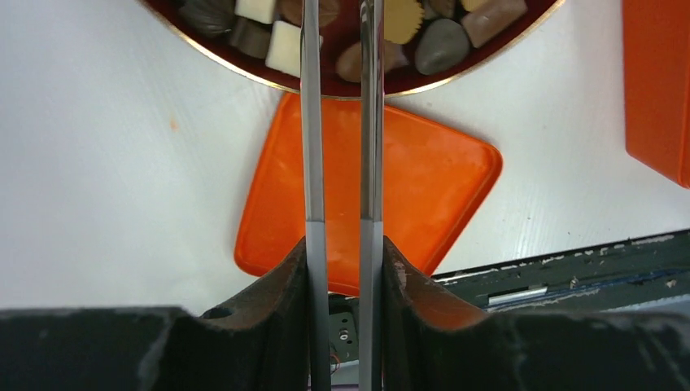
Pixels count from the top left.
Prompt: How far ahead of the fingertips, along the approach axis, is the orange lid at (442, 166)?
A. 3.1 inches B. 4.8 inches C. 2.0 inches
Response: B

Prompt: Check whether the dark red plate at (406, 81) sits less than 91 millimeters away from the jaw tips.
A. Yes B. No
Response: B

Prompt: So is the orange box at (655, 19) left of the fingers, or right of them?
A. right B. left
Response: A

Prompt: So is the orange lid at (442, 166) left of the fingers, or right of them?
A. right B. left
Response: A

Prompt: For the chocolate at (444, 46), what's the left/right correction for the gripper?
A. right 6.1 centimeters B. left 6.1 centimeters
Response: A

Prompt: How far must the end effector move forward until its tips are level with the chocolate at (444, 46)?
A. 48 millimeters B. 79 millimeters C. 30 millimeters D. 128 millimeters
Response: D

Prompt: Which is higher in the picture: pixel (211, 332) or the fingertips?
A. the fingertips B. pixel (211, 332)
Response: A

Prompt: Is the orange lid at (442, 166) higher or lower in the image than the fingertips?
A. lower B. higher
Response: B

